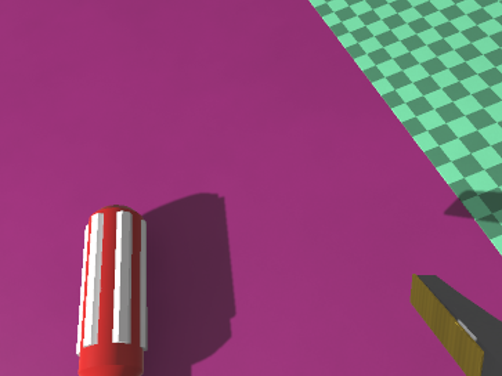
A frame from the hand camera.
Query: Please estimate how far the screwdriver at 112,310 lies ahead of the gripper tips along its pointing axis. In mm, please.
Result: 46
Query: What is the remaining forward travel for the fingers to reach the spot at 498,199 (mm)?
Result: 70
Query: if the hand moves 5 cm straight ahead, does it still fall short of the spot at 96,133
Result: yes
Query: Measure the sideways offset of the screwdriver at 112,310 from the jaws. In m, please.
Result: left: 0.031
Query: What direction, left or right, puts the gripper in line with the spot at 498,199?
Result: right
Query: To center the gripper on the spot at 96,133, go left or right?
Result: left
